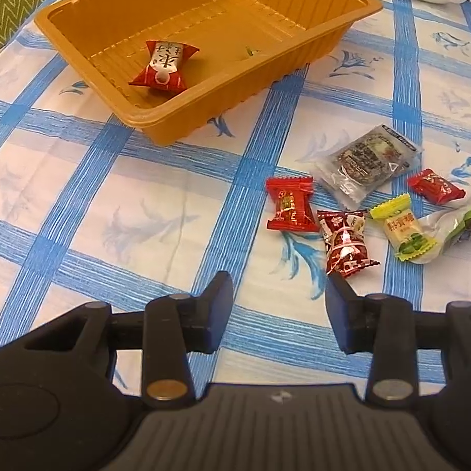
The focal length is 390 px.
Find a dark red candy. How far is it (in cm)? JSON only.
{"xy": [347, 240], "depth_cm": 24.3}
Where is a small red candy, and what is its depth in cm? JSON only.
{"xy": [435, 186], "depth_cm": 27.4}
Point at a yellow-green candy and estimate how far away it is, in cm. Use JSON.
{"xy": [407, 234], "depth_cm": 25.1}
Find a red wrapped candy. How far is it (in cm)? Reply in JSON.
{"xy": [291, 204], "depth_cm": 25.3}
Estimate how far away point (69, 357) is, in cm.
6.2
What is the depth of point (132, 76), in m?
0.33
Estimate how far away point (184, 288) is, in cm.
22.6
